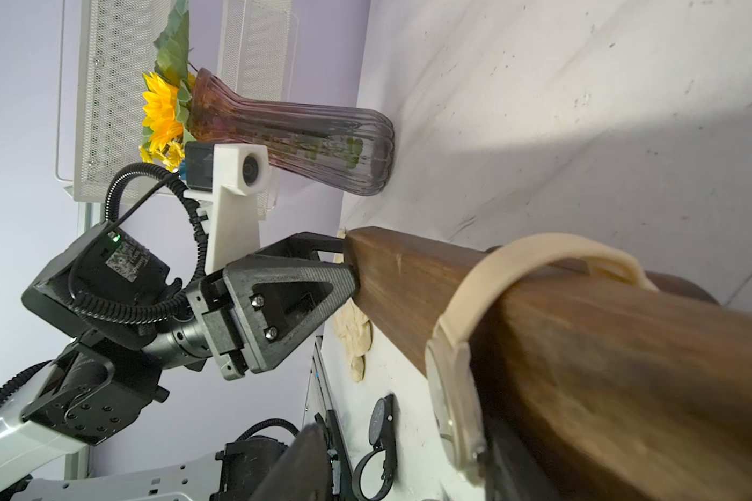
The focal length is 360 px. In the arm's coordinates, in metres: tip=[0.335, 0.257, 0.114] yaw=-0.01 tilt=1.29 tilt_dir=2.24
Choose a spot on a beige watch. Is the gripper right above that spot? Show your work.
Beige watch: pixel (449, 406)
Going straight down, the gripper lands at: (654, 430)
Gap right in the image: about 0.015 m (as if seen from straight overhead; perspective puts the point's pixel left of the landing spot)
Gap up in the image: about 0.009 m
Image right, in the arm's axes = (cos(yaw), sin(yaw)) = (cos(-0.01), sin(-0.01)) = (1.000, -0.010)
Image up, in the arm's axes = (-sin(yaw), cos(yaw)) = (0.010, 1.000)
Move = gap right * image right + gap up * image up = 0.015 * (1.000, -0.010) + 0.009 * (0.010, 1.000) = (0.015, 0.009) m
Target = tip + move = (0.335, 0.257) + (0.015, 0.009) = (0.350, 0.266) m
Length of the move = sqrt(0.015^2 + 0.009^2) = 0.017 m
Lined up (within 0.02 m)? 0.017 < 0.02, so yes
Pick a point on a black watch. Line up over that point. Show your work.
Black watch: pixel (381, 421)
Going straight down, the gripper lands at: (654, 430)
Gap right in the image: about -0.255 m
Gap up in the image: about -0.014 m (as if seen from straight overhead; perspective puts the point's pixel above the landing spot)
Image right, in the arm's axes = (cos(yaw), sin(yaw)) = (cos(-0.01), sin(-0.01)) = (1.000, -0.010)
Image up, in the arm's axes = (-sin(yaw), cos(yaw)) = (0.010, 1.000)
Move = gap right * image right + gap up * image up = -0.255 * (1.000, -0.010) + (-0.014) * (0.010, 1.000) = (-0.255, -0.011) m
Target = tip + move = (0.335, 0.257) + (-0.255, -0.011) = (0.080, 0.246) m
Length of the move = sqrt((-0.255)^2 + (-0.011)^2) = 0.255 m
Lined up before moving (within 0.02 m)? 0.255 >= 0.02, so no
